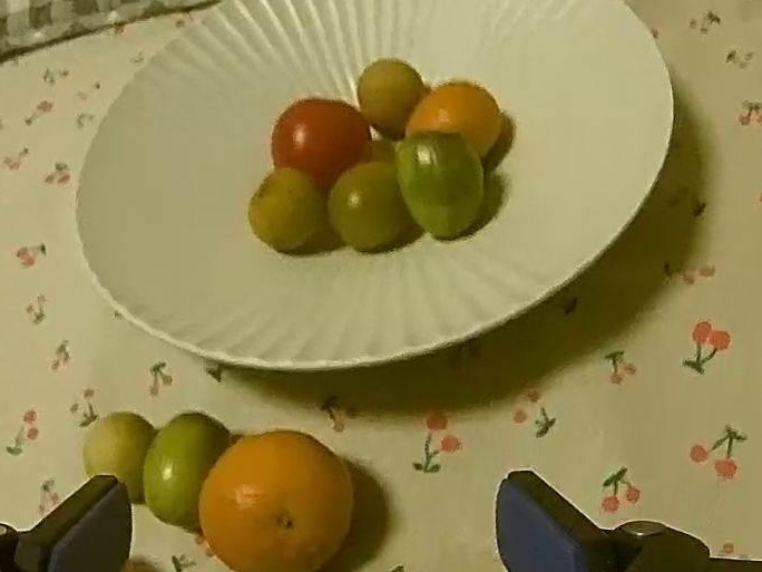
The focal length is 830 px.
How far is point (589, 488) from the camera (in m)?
0.214
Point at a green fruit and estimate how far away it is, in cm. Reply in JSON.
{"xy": [440, 176], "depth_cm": 25.4}
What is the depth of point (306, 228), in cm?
27.6
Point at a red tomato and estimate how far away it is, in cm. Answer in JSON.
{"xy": [323, 135], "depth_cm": 28.9}
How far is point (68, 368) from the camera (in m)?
0.299
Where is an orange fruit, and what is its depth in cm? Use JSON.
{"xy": [273, 507], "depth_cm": 20.8}
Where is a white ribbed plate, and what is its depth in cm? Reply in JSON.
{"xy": [181, 151], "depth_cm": 31.7}
